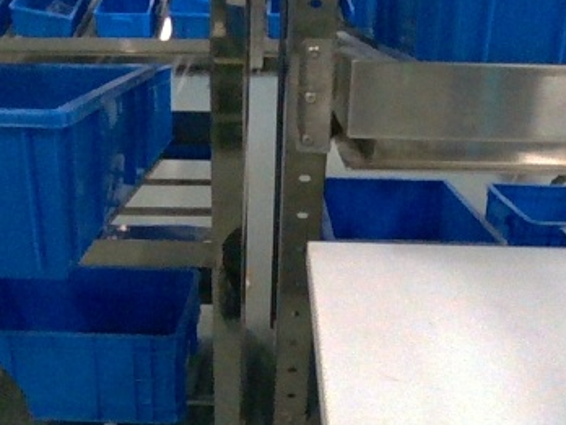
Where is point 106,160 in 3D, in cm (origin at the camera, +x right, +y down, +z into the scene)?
(-21.4, -6.2, 79.3)

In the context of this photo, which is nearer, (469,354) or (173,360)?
(469,354)

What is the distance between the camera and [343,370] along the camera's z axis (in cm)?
50.8

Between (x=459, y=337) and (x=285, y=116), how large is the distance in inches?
13.04

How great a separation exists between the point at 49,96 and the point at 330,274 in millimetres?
592

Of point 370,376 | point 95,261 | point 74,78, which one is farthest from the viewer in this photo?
point 74,78

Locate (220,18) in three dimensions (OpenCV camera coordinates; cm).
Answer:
(-6.5, -19.9, 69.1)

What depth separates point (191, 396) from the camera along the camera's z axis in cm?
116.4

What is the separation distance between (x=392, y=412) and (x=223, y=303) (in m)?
0.40

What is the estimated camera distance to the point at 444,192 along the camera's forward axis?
63.64 inches

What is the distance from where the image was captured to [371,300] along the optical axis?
599 mm

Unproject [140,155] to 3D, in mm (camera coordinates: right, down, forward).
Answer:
(-217, -86, 1002)

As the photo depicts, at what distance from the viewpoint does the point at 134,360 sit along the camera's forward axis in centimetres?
103.0

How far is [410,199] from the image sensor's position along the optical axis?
167.3 centimetres

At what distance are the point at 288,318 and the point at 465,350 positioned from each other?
38.0 cm

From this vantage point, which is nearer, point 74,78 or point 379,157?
point 379,157

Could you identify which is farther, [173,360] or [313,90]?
[173,360]

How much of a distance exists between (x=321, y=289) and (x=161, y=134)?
2.242 ft

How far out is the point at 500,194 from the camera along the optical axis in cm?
155.8

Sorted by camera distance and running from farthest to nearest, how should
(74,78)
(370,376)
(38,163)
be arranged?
(74,78), (38,163), (370,376)

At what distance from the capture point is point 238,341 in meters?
0.87

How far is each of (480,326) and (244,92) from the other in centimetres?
35.1

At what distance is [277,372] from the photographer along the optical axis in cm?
91.5
